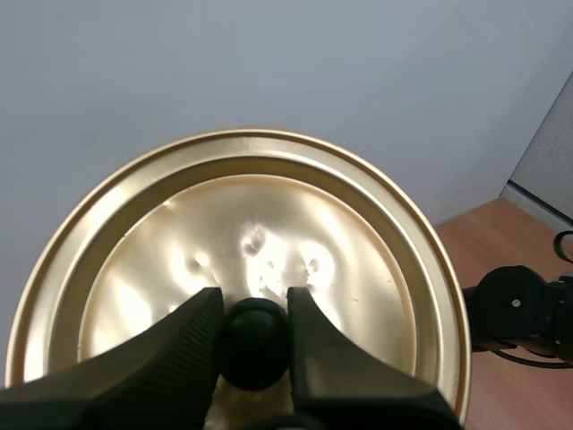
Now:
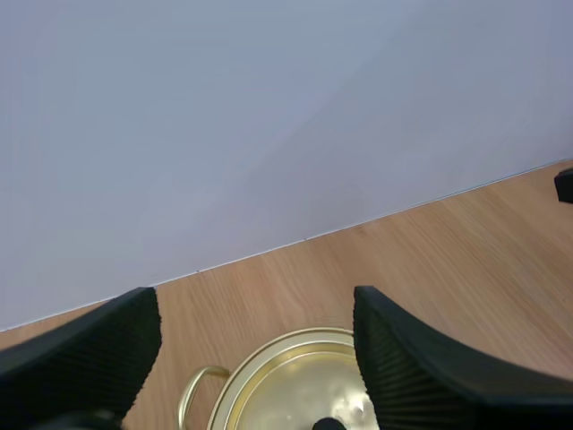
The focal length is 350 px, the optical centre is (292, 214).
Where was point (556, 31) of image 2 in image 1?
[414, 146]
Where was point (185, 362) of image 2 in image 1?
out of view
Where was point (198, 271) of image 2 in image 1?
hidden
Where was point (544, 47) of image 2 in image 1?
[408, 156]
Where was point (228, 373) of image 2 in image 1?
out of view
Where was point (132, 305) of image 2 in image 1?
on the gripper
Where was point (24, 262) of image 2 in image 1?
out of view
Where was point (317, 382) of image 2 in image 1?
out of view
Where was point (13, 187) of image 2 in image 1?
out of view
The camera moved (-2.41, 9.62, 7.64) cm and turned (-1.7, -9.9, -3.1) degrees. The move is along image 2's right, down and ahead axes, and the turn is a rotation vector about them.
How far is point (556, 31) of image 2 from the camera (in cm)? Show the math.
Same point in image 1: (414, 146)
Lens distortion: small
With the camera's turn undone = (414, 146) rotated by (1.7, 9.9, 3.1) degrees = (492, 138)
Parallax in y = 138 - 31 = 107 px
Pixels from centre = 138 - 214 = -76 px
Depth = (focal length * move down - pixels from centre * move ahead) / parallax = (350 * 9.62 - (-76) * 7.64) / 107 = (3367 - (-580.64)) / 107 = 3947.64 / 107 = 36.9 cm
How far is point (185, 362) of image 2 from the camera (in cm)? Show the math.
Same point in image 1: out of view, so can't triangulate
Estimated depth ~ 35.0 cm
